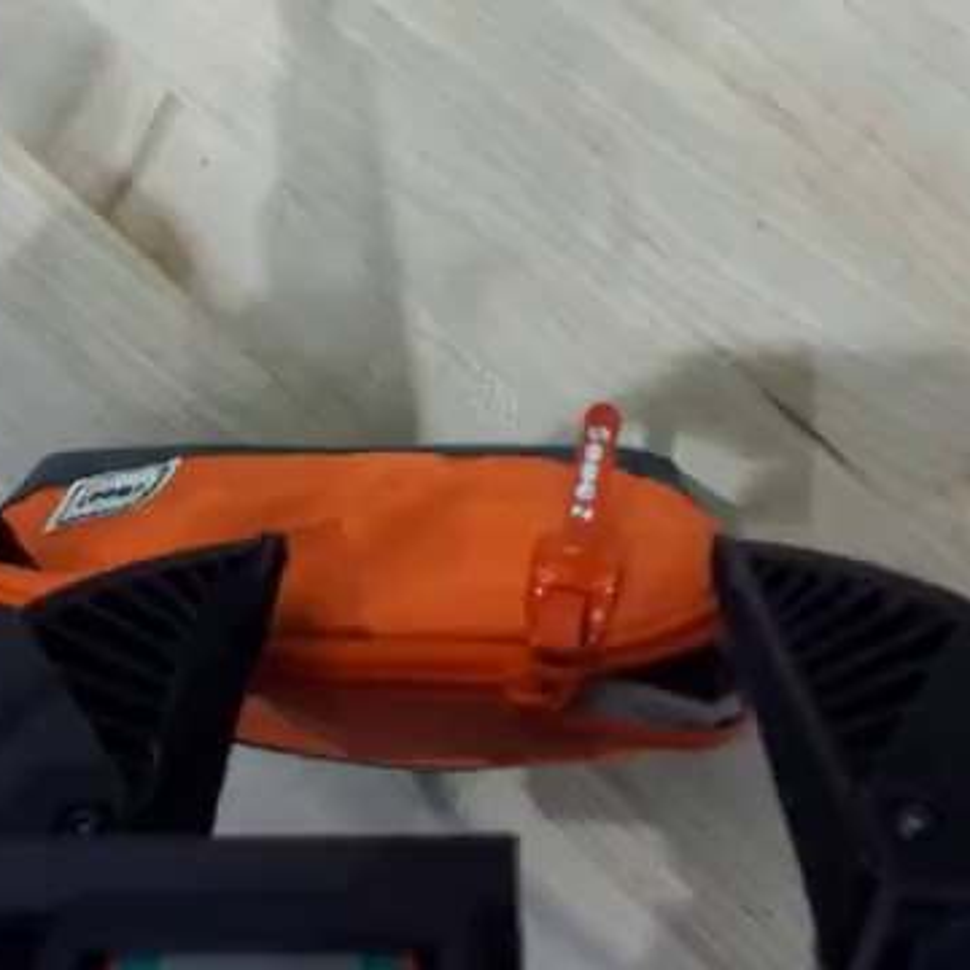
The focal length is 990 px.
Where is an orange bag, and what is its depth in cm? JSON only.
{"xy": [491, 637], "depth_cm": 20.4}
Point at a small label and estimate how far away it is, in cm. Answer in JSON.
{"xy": [109, 494], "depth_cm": 27.1}
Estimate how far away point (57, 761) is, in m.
0.117
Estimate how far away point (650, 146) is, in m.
0.279
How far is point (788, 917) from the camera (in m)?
0.281
